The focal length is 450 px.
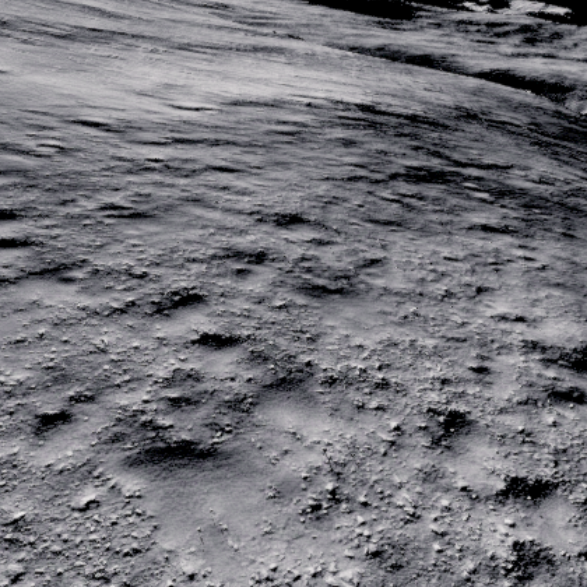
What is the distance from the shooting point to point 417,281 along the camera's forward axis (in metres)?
8.89

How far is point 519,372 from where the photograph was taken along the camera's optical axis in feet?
23.1

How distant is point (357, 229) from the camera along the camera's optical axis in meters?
10.5

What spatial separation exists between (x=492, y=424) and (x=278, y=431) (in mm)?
2861

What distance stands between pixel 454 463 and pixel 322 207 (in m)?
7.29

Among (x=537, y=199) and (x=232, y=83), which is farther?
(x=232, y=83)

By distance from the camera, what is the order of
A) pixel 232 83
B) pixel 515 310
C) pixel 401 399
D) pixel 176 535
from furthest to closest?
pixel 232 83 > pixel 515 310 > pixel 401 399 > pixel 176 535

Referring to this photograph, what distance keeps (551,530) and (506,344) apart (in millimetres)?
3445

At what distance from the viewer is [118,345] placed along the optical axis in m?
5.67

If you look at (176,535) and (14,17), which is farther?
(14,17)

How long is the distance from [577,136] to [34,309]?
37.0 metres

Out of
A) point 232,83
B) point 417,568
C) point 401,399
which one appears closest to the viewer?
point 417,568

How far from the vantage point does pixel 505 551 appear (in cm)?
440

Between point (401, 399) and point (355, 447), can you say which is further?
point (401, 399)

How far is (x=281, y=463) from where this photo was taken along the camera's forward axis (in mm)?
4695

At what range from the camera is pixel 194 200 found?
33.1 feet

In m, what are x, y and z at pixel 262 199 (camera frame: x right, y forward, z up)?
(-0.79, 10.87, 2.24)

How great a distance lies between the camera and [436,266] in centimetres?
972

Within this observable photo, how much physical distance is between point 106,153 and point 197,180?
2702 millimetres

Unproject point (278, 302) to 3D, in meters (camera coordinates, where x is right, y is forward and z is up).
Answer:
(-0.26, 7.30, -0.16)

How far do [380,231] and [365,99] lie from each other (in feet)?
57.6

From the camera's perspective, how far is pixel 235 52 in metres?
34.3

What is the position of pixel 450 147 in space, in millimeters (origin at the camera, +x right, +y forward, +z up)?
(6696, 20400, 6247)
